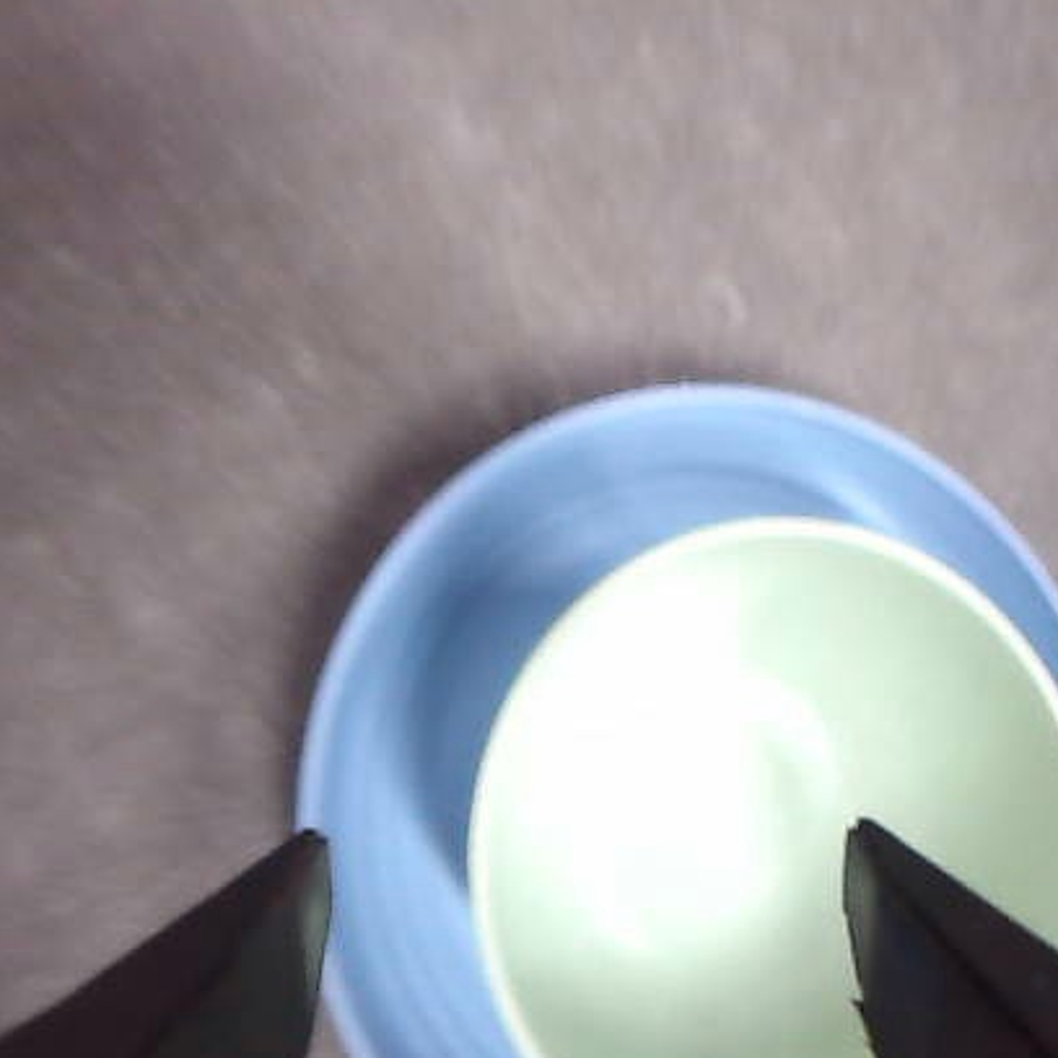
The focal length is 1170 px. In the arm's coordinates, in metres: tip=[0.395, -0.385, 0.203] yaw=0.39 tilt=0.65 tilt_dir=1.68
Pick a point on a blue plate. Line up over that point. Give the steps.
Blue plate: at (634, 470)
Going straight down, the gripper lands at: (453, 880)
Error right in the image ~ 0.040 m
Error up in the image ~ 0.098 m
Image right, in the arm's axes = (cos(yaw), sin(yaw)) = (cos(0.39), sin(0.39)) = (0.925, 0.380)
Image up, in the arm's axes = (-sin(yaw), cos(yaw)) = (-0.380, 0.925)
Move = error right * image right + error up * image up = 0.040 * (0.925, 0.380) + 0.098 * (-0.380, 0.925) = (0.000, 0.106) m
Goal = tip + move = (0.395, -0.385) + (0.000, 0.106) = (0.395, -0.279) m
Length of the move = sqrt(0.000**2 + 0.106**2) = 0.106 m
Already lined up (within 0.02 m)? 0.106 >= 0.02, so no
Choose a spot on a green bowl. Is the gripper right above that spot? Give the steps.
Green bowl: at (771, 680)
Going straight down, the gripper lands at: (453, 880)
Error right in the image ~ 0.080 m
Error up in the image ~ 0.049 m
Image right, in the arm's axes = (cos(yaw), sin(yaw)) = (cos(0.39), sin(0.39)) = (0.925, 0.380)
Image up, in the arm's axes = (-sin(yaw), cos(yaw)) = (-0.380, 0.925)
Move = error right * image right + error up * image up = 0.080 * (0.925, 0.380) + 0.049 * (-0.380, 0.925) = (0.055, 0.076) m
Goal = tip + move = (0.395, -0.385) + (0.055, 0.076) = (0.450, -0.309) m
Length of the move = sqrt(0.055**2 + 0.076**2) = 0.094 m
Lined up (within 0.02 m)? 0.094 >= 0.02, so no
